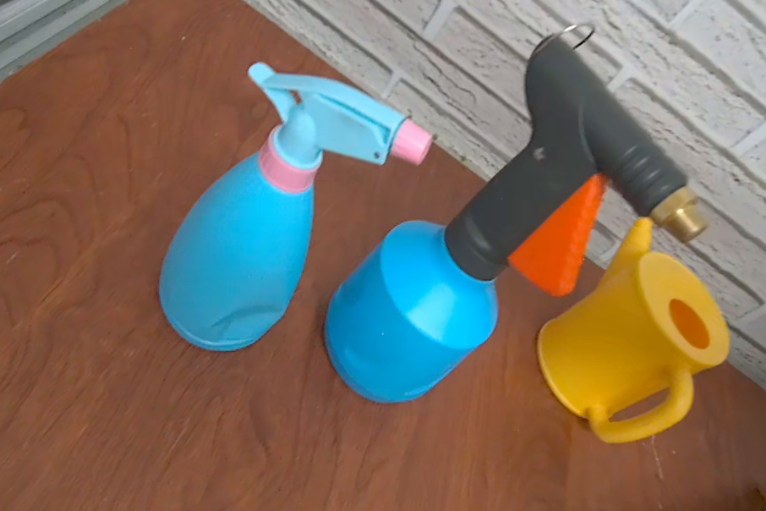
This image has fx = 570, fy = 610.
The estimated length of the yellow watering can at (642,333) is 144 millimeters.
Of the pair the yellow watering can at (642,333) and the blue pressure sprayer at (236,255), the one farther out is the yellow watering can.
